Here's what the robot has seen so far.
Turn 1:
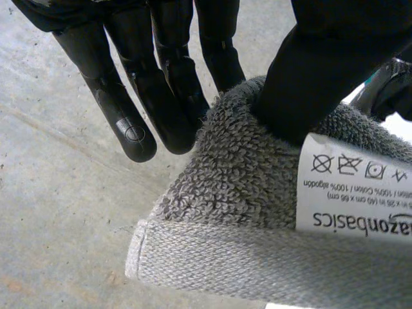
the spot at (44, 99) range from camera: 71 centimeters
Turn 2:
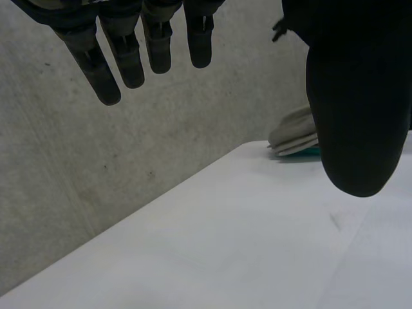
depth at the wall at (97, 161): 65 centimeters
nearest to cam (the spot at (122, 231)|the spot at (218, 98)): the spot at (122, 231)
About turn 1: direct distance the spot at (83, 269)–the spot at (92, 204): 16 centimeters
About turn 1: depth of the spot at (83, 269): 62 centimeters
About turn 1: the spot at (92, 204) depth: 67 centimeters
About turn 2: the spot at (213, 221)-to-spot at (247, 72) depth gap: 52 centimeters
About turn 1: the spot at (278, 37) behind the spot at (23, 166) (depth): 36 centimeters
